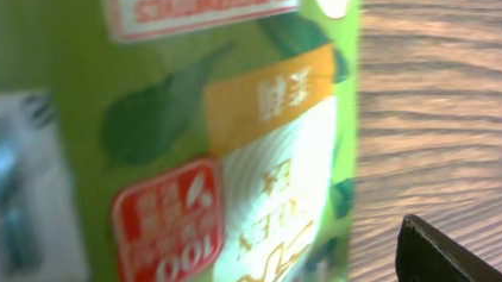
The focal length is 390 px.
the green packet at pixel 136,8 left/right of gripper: left
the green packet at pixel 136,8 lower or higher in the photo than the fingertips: higher
